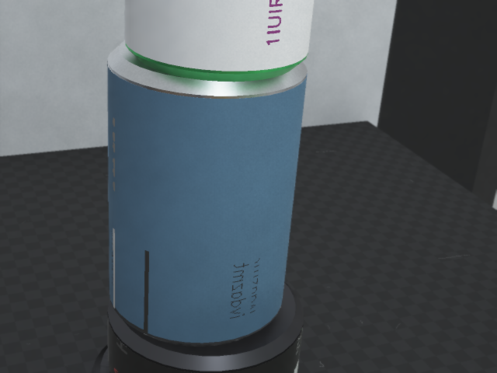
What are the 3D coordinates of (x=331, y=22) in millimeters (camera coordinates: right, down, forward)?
(73, -145, 681)

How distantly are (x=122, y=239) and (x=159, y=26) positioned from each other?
87 millimetres

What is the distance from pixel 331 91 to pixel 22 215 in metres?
0.315

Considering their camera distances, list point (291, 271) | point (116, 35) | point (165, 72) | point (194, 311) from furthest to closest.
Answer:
1. point (116, 35)
2. point (291, 271)
3. point (194, 311)
4. point (165, 72)

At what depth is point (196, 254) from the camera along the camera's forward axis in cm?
28.1

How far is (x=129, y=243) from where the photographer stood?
0.953 ft

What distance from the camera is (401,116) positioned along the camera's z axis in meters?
1.803

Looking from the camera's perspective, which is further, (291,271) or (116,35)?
(116,35)

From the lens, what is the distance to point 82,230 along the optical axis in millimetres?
518

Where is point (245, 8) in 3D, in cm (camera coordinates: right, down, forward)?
(-0.1, -5.6, 24.2)

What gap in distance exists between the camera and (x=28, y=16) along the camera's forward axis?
22.62 inches

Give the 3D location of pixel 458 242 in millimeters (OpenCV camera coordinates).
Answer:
(147, 39, 541)

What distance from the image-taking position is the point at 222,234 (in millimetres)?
279

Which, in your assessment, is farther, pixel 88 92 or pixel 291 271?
pixel 88 92

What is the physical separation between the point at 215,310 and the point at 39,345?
15.5cm

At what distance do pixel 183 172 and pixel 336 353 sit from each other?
193 millimetres

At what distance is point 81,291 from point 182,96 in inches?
9.15

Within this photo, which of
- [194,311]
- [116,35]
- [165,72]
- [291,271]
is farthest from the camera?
[116,35]

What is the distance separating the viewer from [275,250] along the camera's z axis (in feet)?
0.979

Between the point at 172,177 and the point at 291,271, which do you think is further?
the point at 291,271

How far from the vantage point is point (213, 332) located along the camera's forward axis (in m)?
0.297

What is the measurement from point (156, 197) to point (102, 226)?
260 millimetres

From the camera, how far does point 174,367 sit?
29.9cm
